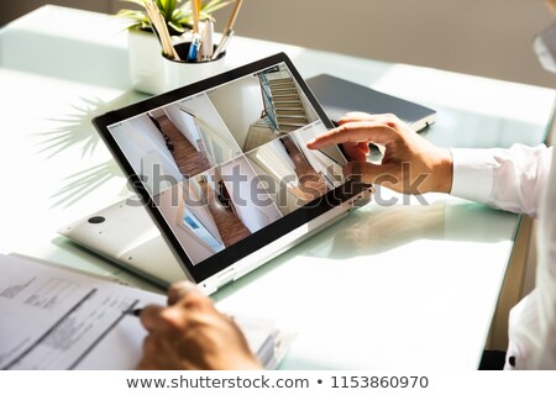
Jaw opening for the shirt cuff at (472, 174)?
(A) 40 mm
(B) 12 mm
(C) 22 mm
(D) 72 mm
D
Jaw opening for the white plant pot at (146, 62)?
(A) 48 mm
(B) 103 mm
B
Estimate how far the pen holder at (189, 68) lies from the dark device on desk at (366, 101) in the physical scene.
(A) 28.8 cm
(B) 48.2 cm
A
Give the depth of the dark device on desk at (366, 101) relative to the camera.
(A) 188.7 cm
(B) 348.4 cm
A
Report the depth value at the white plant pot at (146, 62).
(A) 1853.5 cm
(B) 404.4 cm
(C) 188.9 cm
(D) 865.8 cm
C
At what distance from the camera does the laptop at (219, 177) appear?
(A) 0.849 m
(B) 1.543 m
B
